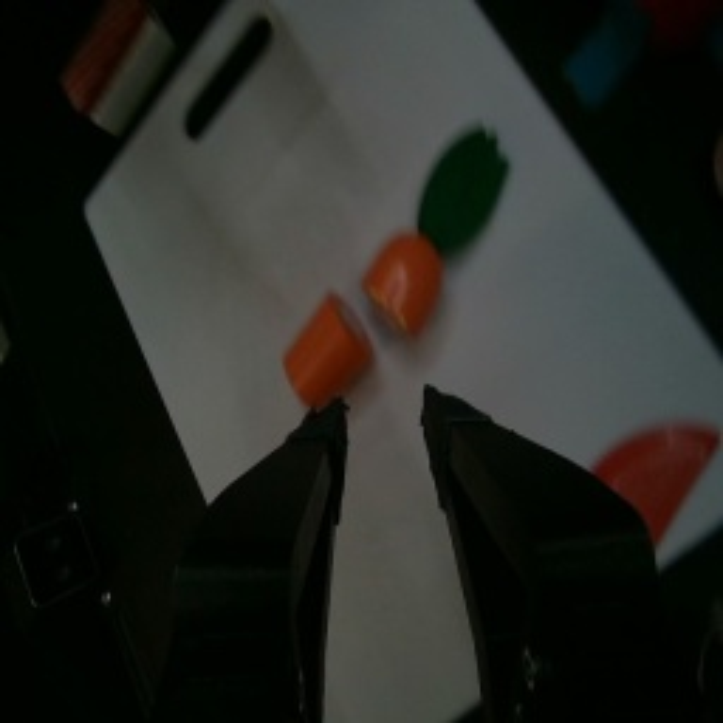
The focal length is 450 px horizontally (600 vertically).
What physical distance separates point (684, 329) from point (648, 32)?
11.1cm

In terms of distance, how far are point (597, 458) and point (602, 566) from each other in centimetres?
16.3

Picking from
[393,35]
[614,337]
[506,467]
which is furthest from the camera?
[393,35]

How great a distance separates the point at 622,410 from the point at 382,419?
4.74 inches

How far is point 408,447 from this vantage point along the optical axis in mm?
245

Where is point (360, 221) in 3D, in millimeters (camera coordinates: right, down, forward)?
(-2, -61, 263)

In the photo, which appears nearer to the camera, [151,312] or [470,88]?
[470,88]

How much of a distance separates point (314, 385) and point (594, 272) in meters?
0.148

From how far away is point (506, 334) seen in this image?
0.231 meters

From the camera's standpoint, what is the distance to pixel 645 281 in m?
0.212

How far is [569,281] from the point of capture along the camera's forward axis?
22.3cm

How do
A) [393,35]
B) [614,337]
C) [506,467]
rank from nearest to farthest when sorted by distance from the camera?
[506,467]
[614,337]
[393,35]

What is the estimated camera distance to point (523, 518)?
2.93 inches

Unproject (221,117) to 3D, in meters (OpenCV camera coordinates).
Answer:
(-0.097, -0.124, 0.301)

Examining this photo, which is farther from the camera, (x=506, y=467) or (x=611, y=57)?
(x=611, y=57)

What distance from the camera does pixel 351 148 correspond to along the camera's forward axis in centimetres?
26.8

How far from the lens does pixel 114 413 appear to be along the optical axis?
0.316 meters

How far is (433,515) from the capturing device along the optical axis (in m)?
0.238

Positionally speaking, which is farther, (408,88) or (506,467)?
(408,88)

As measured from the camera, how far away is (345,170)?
268 millimetres

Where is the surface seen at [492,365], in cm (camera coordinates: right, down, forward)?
(6.8, 0.3, 23.3)

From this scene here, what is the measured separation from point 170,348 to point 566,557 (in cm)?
28.6

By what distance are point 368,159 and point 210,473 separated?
178 mm
